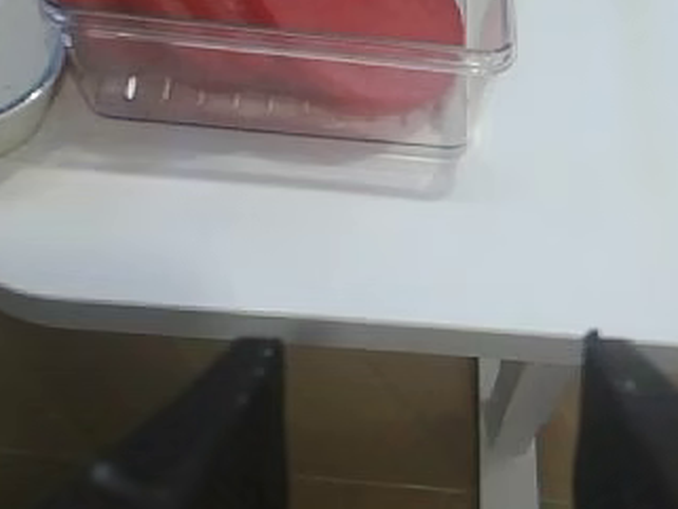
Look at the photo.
Figure out whether the spot at (478, 243) or the spot at (125, 412) is nearer the camera. Tell me briefly.
Answer:
Going with the spot at (478, 243).
So is the spot at (343, 457) further from the camera than 60cm, would you say? (Y/N)
Answer:
Y.
Distance of the spot at (125, 412) relative to the spot at (622, 421)? (in centimeters) Answer in a sentence.
Answer:
I get 106.7cm.
From the spot at (343, 457), how far is the spot at (85, 412)? (in centimeters) Answer in a sentence.
Answer:
I'd say 27.3cm.
The spot at (85, 412) or the spot at (129, 129): which one is nearer the camera? Answer in a sentence.
Answer:
Pretty sure it's the spot at (129, 129).
